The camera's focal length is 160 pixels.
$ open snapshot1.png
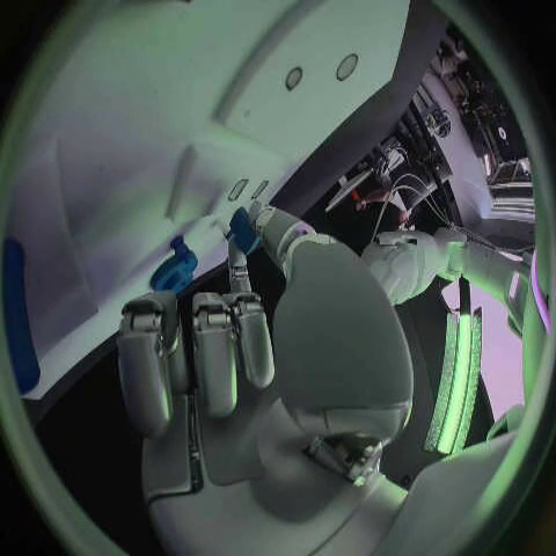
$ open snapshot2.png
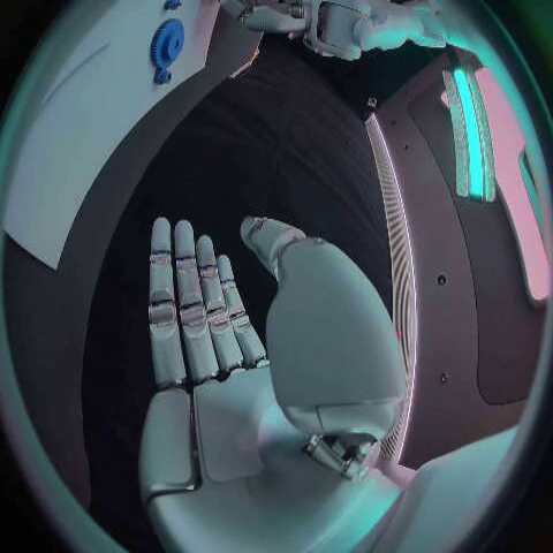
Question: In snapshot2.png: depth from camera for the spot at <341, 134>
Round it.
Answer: 49 inches

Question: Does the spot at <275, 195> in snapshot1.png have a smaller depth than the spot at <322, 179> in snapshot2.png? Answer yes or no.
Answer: yes

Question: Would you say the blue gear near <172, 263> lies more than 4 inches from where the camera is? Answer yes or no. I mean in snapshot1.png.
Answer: yes

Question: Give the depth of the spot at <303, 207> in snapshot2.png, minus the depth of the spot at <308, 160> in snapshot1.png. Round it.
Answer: 25 inches

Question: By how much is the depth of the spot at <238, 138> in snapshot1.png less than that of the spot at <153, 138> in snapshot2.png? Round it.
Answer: 4 inches

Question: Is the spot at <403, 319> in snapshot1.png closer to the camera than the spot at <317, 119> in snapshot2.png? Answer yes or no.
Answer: no

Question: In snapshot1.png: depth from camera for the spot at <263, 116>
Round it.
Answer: 3 inches

